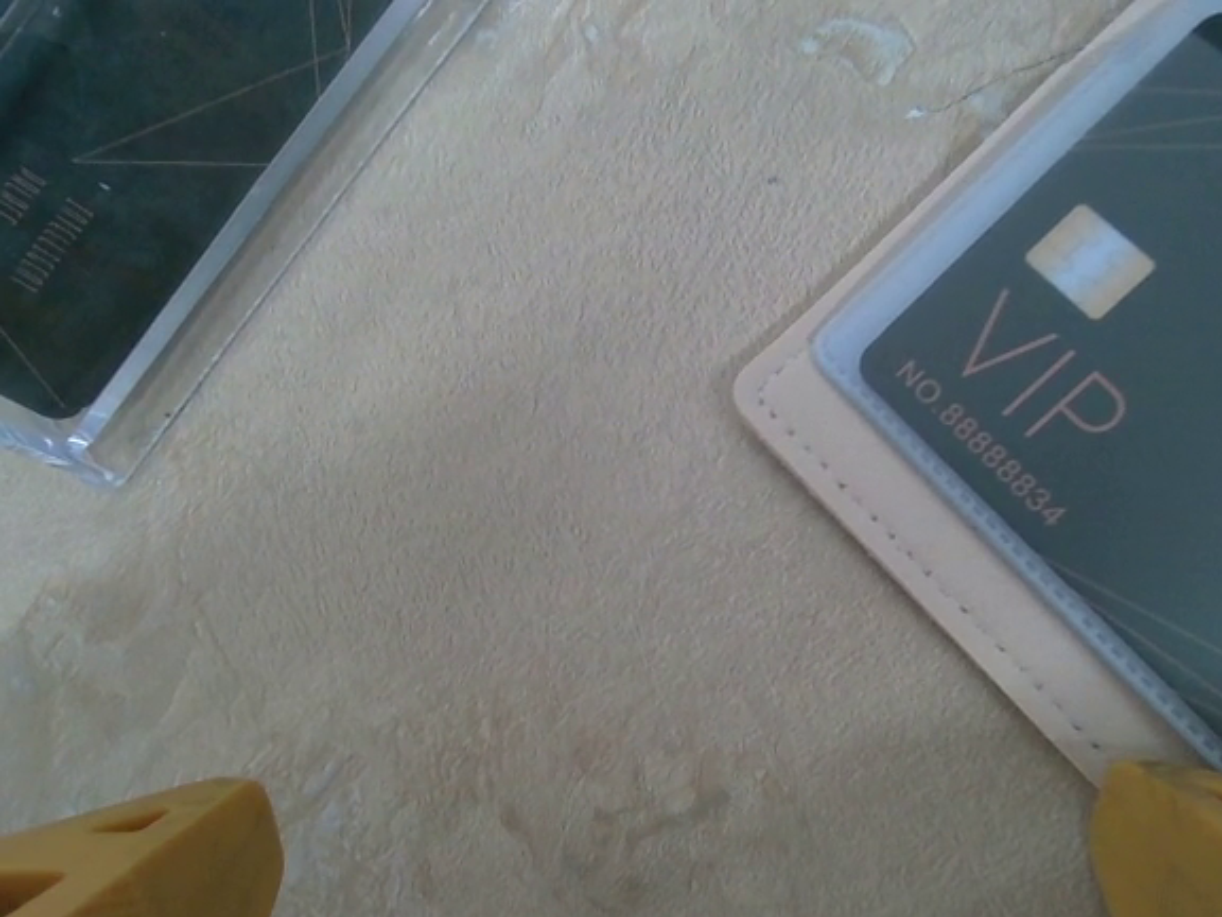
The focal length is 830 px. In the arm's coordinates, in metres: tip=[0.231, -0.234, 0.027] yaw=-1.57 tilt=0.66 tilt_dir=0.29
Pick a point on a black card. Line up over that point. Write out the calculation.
Black card: pixel (1129, 370)
Where the gripper would land: (698, 788)
Error right in the picture ≈ 0.052 m
Error up in the picture ≈ 0.050 m
Picture right, in the arm's axes = (cos(yaw), sin(yaw)) = (cos(-1.57), sin(-1.57)) = (0.001, -1.000)
Picture up, in the arm's axes = (-sin(yaw), cos(yaw)) = (1.000, 0.001)
Move = error right × picture right + error up × picture up = 0.052 × (0.001, -1.000) + 0.050 × (1.000, 0.001) = (0.050, -0.052) m
Target = tip + move = (0.231, -0.234) + (0.050, -0.052) = (0.281, -0.286) m
Length of the move = √(0.050² + (-0.052)²) = 0.072 m
Lined up before the move (within 0.02 m)? 0.072 ≥ 0.02, so no
